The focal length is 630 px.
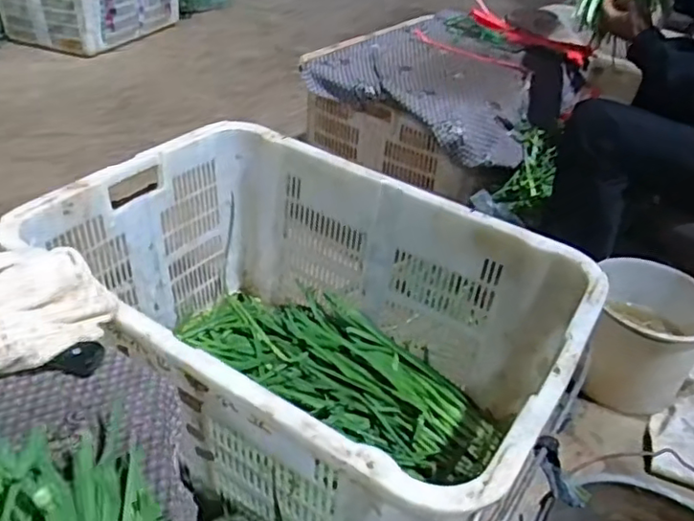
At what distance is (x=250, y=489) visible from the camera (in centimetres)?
76.4

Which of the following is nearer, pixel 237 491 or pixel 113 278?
pixel 237 491

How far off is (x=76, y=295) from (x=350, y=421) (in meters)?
0.50

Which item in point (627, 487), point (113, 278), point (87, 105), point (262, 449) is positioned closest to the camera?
point (262, 449)

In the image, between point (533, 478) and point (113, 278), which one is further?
point (113, 278)

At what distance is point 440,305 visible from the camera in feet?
3.45

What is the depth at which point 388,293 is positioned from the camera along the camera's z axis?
3.616 feet

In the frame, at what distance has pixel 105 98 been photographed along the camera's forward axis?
2.10 metres

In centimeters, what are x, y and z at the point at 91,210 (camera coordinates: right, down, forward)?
(-37.6, -7.5, 92.2)

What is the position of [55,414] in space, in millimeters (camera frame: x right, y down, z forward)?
(-257, 135, 559)

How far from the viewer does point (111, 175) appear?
94.5 cm

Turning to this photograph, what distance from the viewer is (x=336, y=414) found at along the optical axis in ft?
3.30

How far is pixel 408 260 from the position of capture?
104.8 cm

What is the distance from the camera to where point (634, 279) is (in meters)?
1.26

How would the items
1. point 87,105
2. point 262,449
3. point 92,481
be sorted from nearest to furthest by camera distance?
point 92,481, point 262,449, point 87,105

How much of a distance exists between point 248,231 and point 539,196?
0.66 metres

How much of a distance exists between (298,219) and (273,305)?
0.653 feet

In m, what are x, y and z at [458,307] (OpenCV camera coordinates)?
(0.185, 0.077, 1.032)

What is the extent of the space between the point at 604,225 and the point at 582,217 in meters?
0.05

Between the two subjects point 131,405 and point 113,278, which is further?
point 113,278

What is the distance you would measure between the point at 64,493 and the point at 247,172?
0.76 metres

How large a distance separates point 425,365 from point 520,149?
0.62 m

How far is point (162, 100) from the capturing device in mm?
2096
